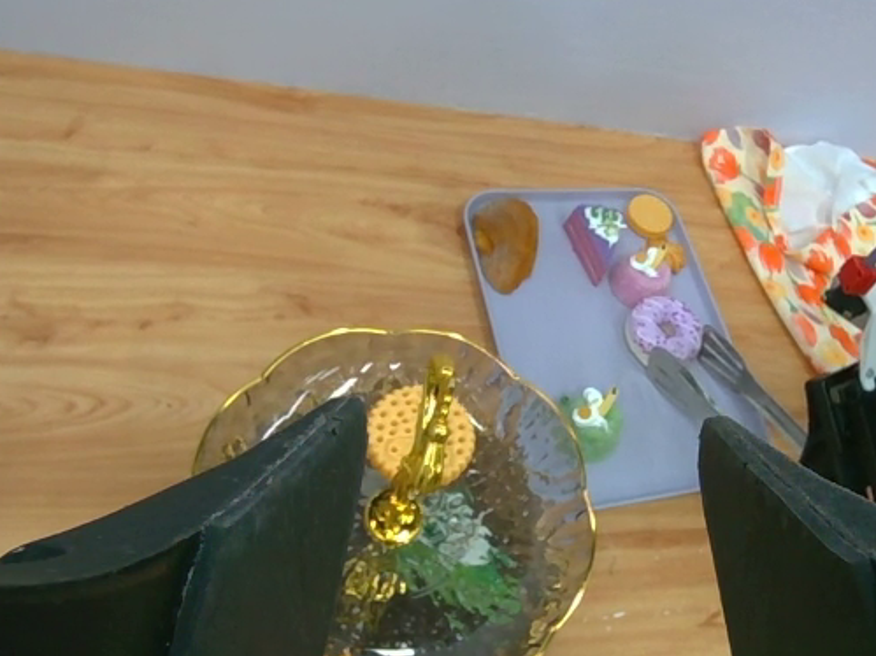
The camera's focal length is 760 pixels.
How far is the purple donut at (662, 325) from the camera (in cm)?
65.0
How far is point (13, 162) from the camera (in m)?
0.59
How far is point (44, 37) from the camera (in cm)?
63.8
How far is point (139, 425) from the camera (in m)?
0.52
